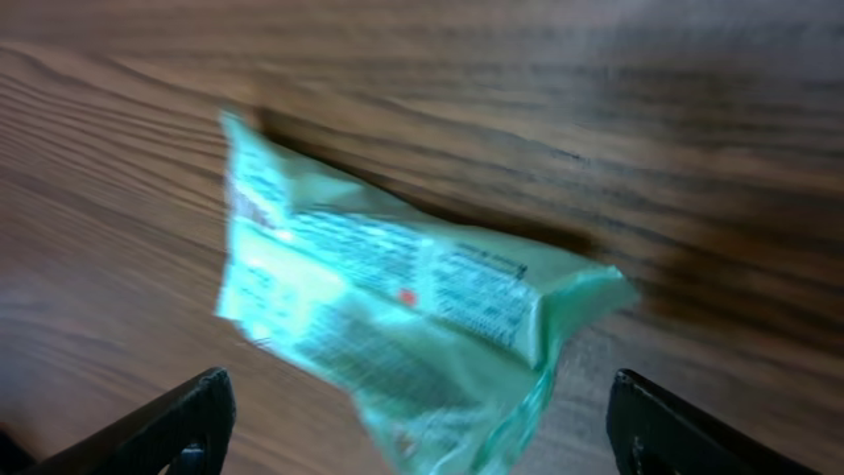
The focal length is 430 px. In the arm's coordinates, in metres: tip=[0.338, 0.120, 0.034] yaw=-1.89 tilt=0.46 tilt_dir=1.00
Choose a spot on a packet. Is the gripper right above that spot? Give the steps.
Packet: at (426, 309)
Where the gripper would land: (452, 346)
Offset right in the picture ≈ -0.008 m
Offset up in the picture ≈ 0.008 m
Picture right, in the arm's axes = (cos(yaw), sin(yaw)) = (cos(-1.89), sin(-1.89)) = (-0.314, -0.949)
Picture up, in the arm's axes = (-sin(yaw), cos(yaw)) = (0.949, -0.314)
Move = offset right × picture right + offset up × picture up = -0.008 × (-0.314, -0.949) + 0.008 × (0.949, -0.314) = (0.010, 0.005) m
Goal = tip + move = (0.338, 0.120) + (0.010, 0.005) = (0.348, 0.125) m
Length of the move = √(0.010² + 0.005²) = 0.011 m
Lined up (within 0.02 m)? 0.011 < 0.02, so yes
